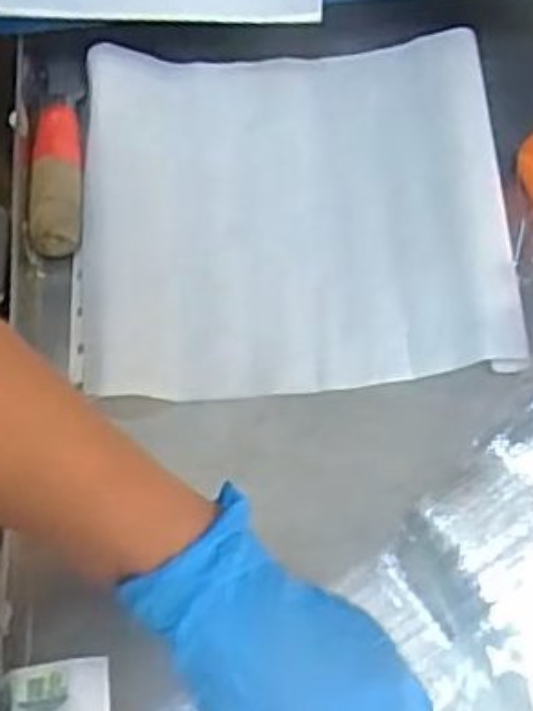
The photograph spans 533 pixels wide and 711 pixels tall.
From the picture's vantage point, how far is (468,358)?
512 mm

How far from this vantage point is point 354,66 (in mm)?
616

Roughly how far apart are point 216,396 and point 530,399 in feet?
0.512

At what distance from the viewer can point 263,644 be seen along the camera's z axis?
37.3 centimetres

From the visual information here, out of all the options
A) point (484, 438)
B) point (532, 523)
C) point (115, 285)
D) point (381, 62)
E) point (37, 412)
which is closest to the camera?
point (37, 412)

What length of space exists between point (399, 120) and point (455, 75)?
0.041 meters

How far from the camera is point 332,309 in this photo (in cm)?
54.6

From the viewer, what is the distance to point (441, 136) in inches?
23.17

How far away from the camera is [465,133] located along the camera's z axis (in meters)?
0.581

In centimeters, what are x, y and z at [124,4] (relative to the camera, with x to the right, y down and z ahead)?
(-7.2, -18.0, 54.3)

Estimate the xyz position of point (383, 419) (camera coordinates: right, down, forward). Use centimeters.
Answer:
(5.8, 3.2, 51.3)

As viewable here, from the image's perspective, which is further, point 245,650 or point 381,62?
point 381,62

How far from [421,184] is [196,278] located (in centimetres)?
13.7

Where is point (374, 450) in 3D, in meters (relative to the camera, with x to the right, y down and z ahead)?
(0.053, 0.047, 0.509)

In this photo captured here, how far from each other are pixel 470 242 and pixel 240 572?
25.0cm

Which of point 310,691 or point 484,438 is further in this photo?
point 484,438

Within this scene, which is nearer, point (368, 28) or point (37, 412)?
point (37, 412)

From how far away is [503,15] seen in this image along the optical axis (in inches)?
22.97

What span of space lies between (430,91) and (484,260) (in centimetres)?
12.4

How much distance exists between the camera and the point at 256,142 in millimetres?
606

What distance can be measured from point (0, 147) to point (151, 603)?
0.488 metres

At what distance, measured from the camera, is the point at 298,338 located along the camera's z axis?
21.20 inches

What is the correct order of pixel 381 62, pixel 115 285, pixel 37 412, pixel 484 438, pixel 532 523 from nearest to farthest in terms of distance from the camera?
1. pixel 37 412
2. pixel 532 523
3. pixel 484 438
4. pixel 115 285
5. pixel 381 62
